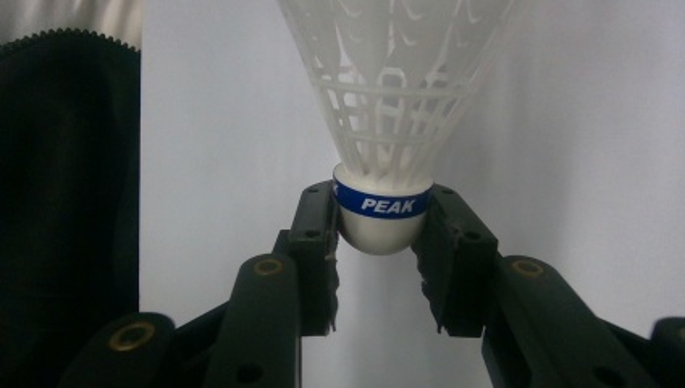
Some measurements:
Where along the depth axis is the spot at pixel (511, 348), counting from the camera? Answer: Its depth is about 6.1 cm.
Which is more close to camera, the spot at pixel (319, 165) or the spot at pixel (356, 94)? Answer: the spot at pixel (356, 94)
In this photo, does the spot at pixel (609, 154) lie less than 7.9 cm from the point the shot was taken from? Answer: No.
